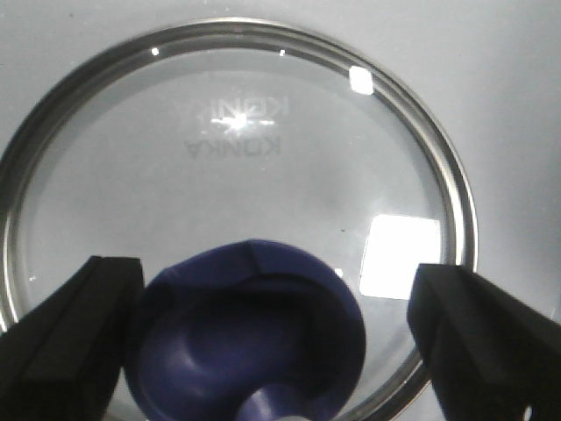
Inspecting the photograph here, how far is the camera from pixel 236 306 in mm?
108

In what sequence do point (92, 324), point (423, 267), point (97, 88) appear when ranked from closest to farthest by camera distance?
point (92, 324), point (423, 267), point (97, 88)

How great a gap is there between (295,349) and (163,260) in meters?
0.07

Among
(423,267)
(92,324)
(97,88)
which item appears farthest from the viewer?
(97,88)

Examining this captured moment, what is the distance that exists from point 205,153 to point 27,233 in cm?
7.0

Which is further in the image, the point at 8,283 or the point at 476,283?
the point at 8,283

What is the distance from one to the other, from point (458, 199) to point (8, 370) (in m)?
0.14

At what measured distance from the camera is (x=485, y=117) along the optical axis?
6.37 inches

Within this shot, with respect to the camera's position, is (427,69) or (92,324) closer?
(92,324)

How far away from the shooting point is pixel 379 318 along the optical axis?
0.17 m

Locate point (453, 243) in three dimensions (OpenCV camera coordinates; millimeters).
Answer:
(65, 20, 164)

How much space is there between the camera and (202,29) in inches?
5.71

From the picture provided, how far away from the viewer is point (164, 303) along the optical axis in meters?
0.10

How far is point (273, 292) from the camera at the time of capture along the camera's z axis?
0.11 m

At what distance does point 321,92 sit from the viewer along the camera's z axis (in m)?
0.15

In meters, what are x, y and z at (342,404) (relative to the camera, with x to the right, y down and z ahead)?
(0.016, 0.057, 0.116)

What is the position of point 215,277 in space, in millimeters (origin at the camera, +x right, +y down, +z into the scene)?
(-16, 21, 105)

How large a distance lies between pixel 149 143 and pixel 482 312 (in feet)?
0.38

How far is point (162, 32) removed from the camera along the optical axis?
0.472ft

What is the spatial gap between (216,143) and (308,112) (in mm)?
35

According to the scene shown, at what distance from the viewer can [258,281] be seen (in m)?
0.11

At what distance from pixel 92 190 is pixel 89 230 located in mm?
15

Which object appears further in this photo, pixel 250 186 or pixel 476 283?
pixel 250 186
